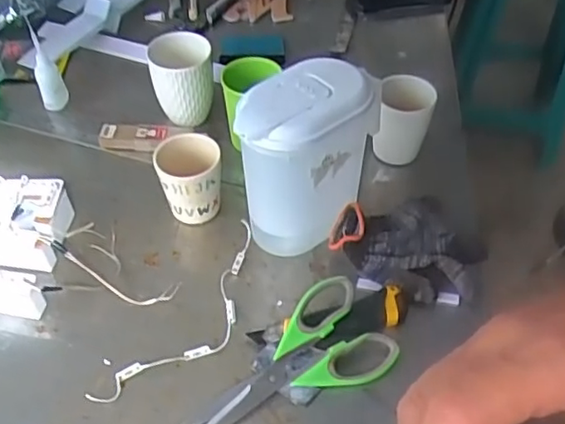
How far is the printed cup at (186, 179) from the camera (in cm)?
71.8
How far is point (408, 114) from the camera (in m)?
0.739
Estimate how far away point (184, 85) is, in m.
0.789
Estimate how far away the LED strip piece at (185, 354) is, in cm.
64.4
